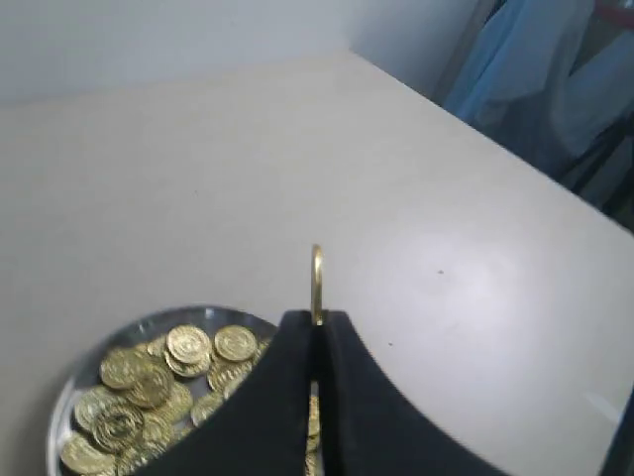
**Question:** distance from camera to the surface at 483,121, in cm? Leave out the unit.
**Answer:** 145.6

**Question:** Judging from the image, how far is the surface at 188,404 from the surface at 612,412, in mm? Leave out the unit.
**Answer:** 419

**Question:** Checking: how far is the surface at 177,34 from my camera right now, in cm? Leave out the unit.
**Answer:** 66.4

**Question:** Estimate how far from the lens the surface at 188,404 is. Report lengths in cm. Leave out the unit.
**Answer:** 36.4

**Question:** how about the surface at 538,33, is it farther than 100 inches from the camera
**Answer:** no

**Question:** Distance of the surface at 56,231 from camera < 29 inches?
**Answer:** yes

